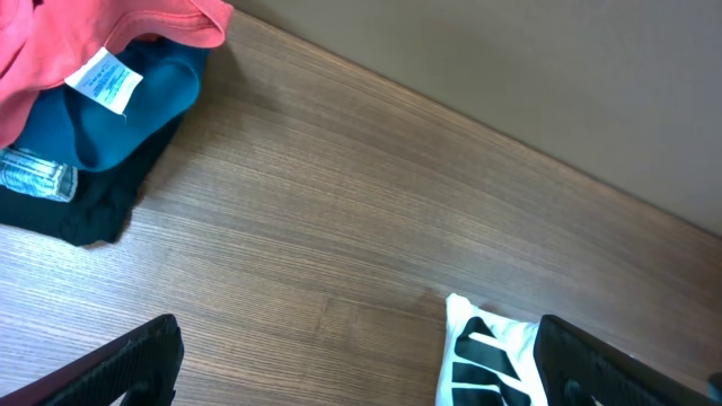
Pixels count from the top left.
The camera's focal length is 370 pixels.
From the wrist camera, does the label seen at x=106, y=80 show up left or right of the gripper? Pretty sure it's left.
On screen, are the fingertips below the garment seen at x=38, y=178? Yes.
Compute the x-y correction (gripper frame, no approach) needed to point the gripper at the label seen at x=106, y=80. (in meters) Move 0.181 meters to the left and 0.038 meters up.
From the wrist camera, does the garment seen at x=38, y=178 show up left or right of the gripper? Pretty sure it's left.
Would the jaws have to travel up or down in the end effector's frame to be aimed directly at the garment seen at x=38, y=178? Move down.
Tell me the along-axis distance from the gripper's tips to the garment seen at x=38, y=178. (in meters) 0.185 meters more.
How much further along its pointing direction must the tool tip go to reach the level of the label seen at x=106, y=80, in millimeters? Approximately 198 millimeters.
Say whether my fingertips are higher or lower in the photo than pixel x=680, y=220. In the photo, the fingertips appear lower than pixel x=680, y=220.
